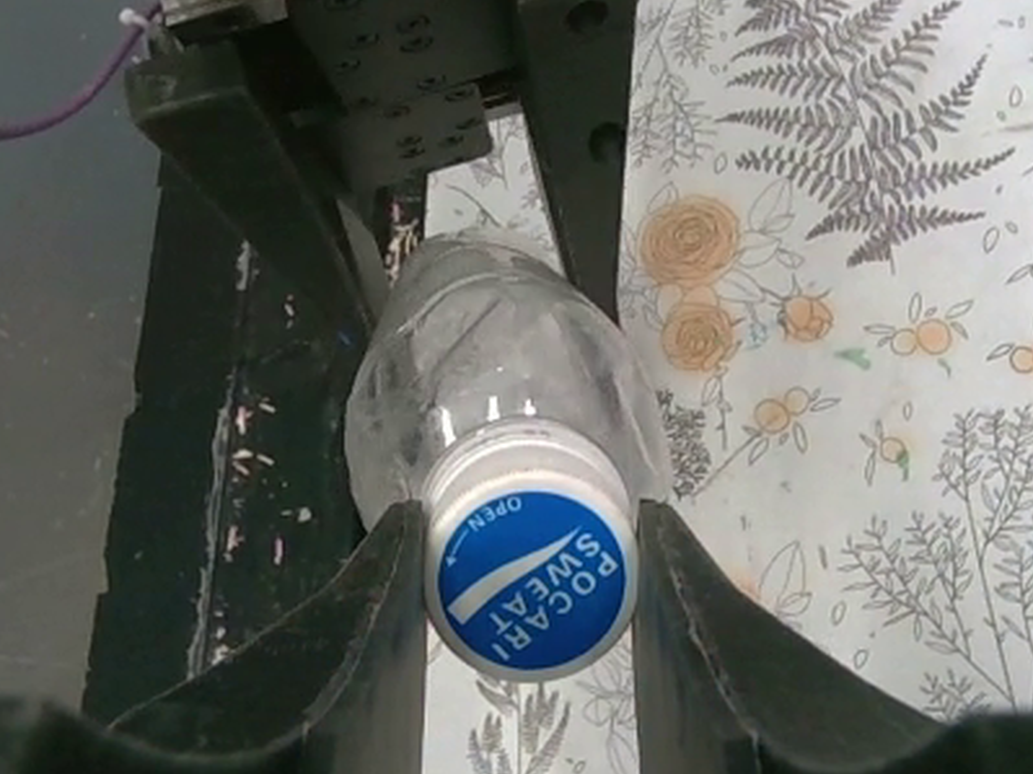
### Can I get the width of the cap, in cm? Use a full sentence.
The real-world width of the cap is close to 3 cm.

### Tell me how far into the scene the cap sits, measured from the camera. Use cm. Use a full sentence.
From the viewpoint of this photo, the cap is 13 cm away.

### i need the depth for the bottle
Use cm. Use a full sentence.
From where the picture was taken, the bottle is about 14 cm away.

